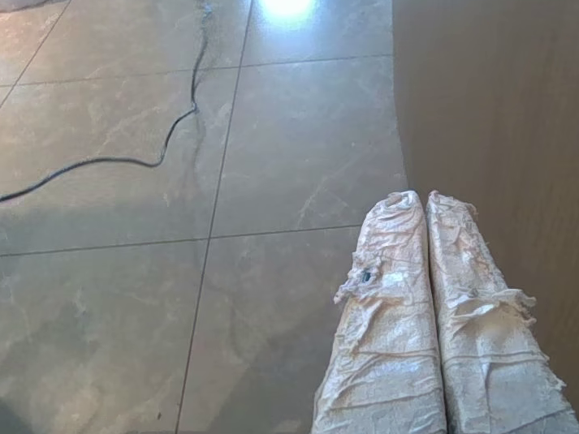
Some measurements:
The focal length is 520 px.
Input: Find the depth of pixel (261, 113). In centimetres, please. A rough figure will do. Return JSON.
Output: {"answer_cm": 131}
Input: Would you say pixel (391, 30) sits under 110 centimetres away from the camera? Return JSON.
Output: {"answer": false}
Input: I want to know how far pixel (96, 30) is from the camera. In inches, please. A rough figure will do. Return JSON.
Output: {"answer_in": 68}
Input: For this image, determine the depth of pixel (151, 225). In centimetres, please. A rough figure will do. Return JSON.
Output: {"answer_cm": 110}
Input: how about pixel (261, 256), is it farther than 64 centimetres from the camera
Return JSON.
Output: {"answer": true}
